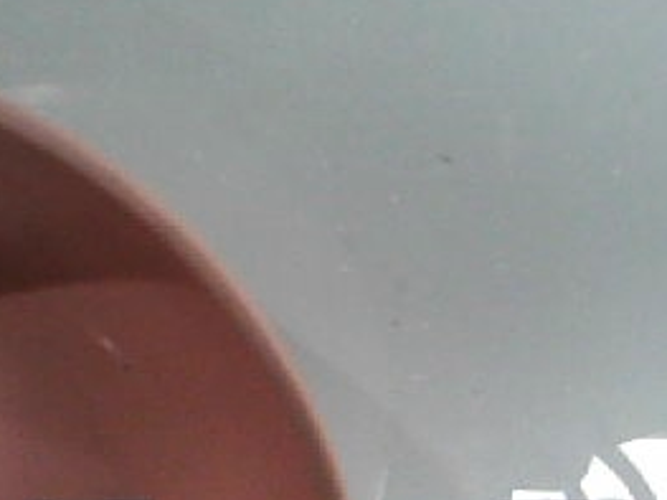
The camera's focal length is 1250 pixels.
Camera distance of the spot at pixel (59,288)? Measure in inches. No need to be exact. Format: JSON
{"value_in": 7}

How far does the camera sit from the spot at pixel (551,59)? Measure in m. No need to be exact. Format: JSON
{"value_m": 0.20}

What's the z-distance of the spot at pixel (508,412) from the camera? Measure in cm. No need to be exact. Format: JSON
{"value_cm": 20}

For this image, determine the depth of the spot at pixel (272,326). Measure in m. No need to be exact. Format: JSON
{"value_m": 0.20}

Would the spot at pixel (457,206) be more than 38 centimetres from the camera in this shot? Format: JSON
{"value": false}

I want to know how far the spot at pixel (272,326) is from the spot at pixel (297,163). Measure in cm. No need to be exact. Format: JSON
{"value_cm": 3}

